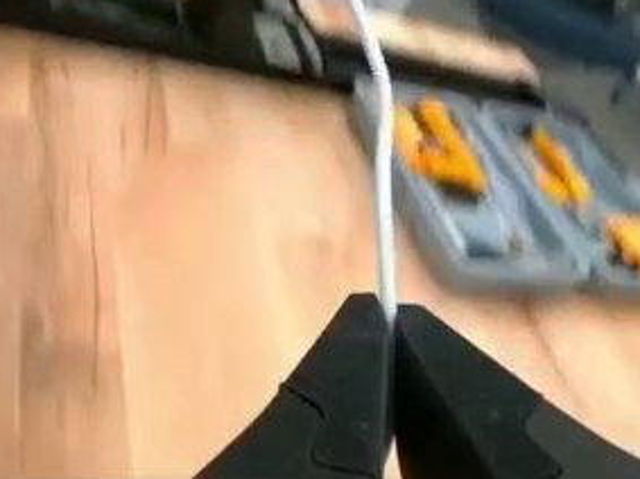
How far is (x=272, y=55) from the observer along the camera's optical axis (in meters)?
0.552

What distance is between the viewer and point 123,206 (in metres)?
0.405

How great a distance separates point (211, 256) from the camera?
1.328ft

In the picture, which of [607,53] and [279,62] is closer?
[279,62]

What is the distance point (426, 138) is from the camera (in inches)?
21.69

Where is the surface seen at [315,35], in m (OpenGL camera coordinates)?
(-0.004, 0.162, -0.571)

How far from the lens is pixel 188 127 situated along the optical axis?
48.0cm

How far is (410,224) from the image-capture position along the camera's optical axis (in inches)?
19.37

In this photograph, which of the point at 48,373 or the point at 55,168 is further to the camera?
the point at 55,168

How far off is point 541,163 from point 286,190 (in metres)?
0.247

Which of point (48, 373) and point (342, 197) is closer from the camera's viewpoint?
point (48, 373)

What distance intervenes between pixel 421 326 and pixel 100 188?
0.345 m

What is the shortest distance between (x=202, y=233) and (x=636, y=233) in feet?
1.134

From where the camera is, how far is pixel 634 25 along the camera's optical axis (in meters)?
2.136

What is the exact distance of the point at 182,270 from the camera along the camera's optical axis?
38.9cm

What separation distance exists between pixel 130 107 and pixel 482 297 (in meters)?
0.259

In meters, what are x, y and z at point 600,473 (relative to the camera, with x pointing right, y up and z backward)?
(0.023, -0.019, -0.060)
